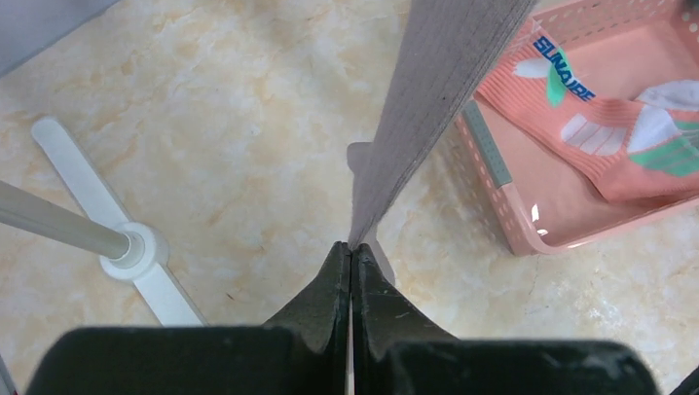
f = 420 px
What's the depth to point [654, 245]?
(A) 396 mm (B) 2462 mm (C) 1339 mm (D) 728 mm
A
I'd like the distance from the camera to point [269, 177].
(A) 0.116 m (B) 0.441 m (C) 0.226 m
B
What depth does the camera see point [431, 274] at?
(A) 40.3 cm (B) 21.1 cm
A
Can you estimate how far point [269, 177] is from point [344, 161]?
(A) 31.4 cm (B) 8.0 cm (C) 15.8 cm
B
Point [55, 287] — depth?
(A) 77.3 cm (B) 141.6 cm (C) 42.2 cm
C
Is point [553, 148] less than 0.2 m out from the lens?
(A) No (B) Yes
A
